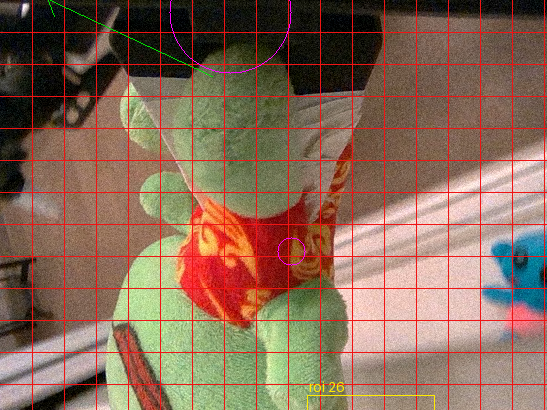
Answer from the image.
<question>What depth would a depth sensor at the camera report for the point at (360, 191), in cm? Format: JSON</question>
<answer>{"value_cm": 73.6}</answer>
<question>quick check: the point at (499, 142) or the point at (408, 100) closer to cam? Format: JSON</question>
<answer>{"value": "point at (499, 142)"}</answer>
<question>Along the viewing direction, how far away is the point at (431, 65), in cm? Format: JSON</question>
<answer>{"value_cm": 64.7}</answer>
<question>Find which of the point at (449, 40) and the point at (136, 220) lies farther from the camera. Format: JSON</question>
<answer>{"value": "point at (136, 220)"}</answer>
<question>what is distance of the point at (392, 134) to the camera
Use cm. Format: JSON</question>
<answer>{"value_cm": 70.5}</answer>
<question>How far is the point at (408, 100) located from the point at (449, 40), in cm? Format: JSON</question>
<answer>{"value_cm": 12.1}</answer>
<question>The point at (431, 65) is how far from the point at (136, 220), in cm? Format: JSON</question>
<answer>{"value_cm": 110.1}</answer>
